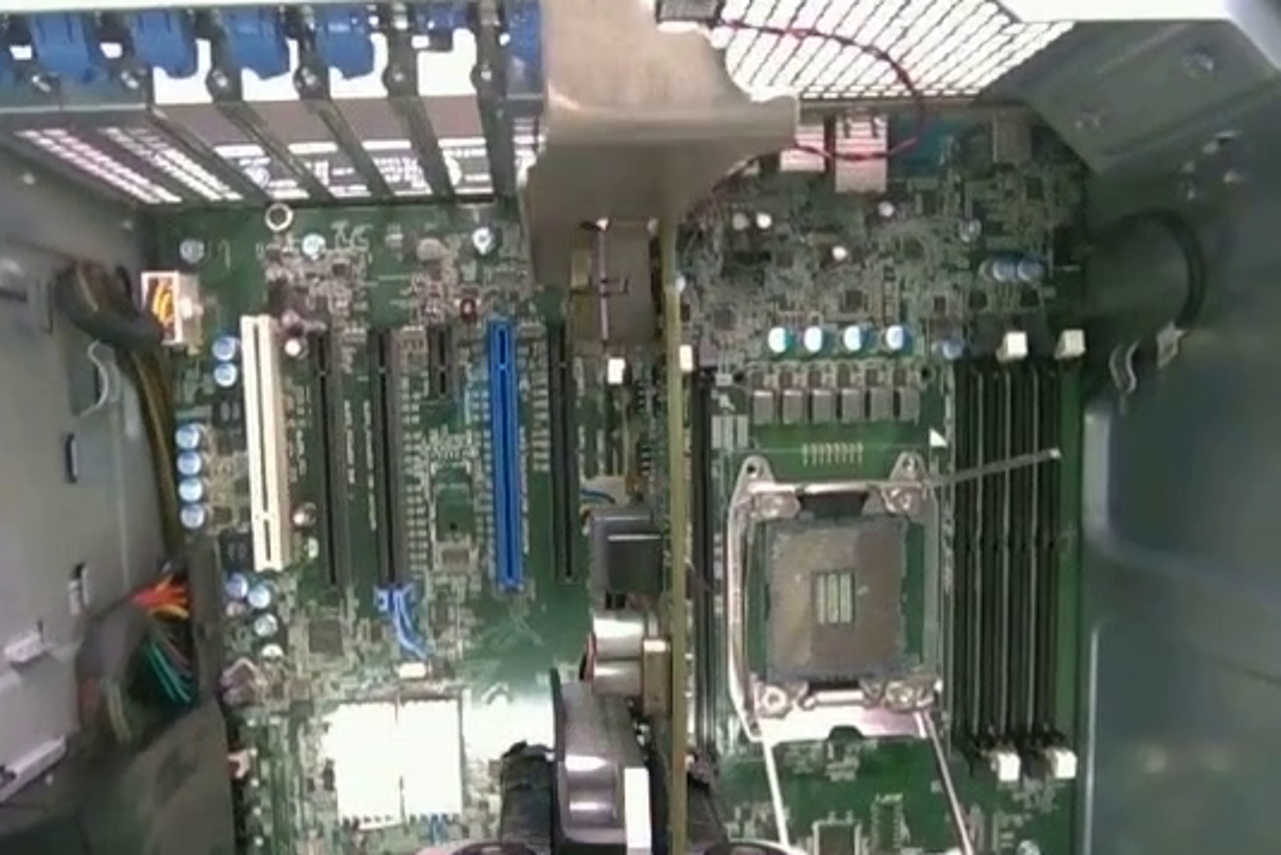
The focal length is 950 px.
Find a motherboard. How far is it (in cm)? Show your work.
Position in the image: (405, 446)
Edge pixels: (183, 510), (1076, 510)
Size in the image = 1076 - 183 = 893 px
Real size ≈ 31.6 cm
Distance from the camera = focal length × real size / size in the image = 950 × 31.6 / 893 = 33.6 cm
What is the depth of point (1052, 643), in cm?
33.8
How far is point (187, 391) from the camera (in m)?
0.327
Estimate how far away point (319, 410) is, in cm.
32.7
